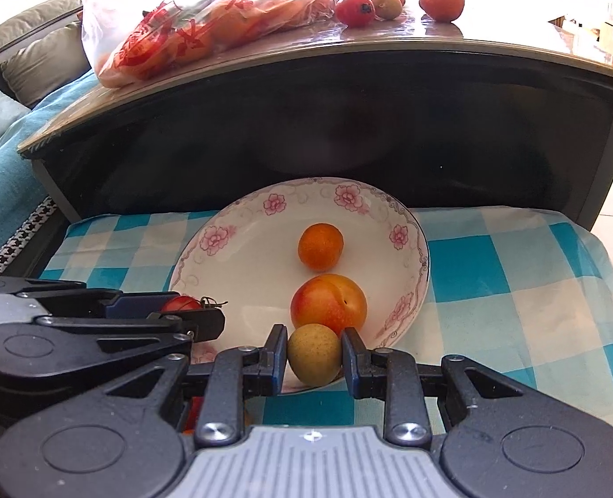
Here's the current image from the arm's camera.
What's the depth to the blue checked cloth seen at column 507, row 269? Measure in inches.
I'd say 8.1in.
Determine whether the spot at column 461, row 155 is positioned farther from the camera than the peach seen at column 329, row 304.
yes
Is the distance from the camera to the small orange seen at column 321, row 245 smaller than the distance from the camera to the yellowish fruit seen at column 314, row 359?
no
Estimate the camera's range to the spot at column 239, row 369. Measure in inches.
The depth is 3.3in.
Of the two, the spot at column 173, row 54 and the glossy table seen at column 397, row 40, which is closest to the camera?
That would be the glossy table seen at column 397, row 40.
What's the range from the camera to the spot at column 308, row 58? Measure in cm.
Its depth is about 18.1cm.
